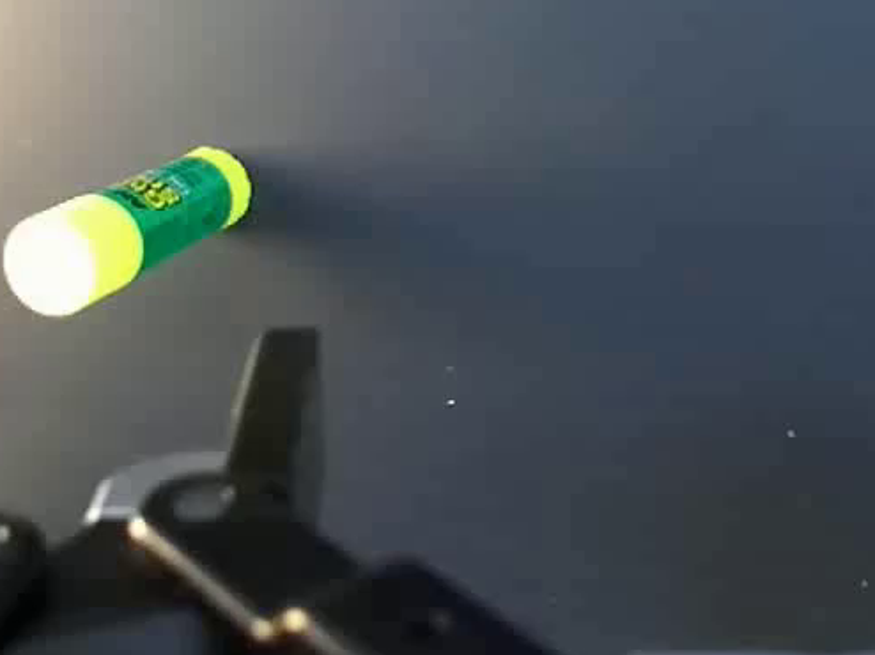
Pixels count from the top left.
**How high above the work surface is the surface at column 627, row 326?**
Its height is 0.0 in.

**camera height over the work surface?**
It's 17.2 in up.

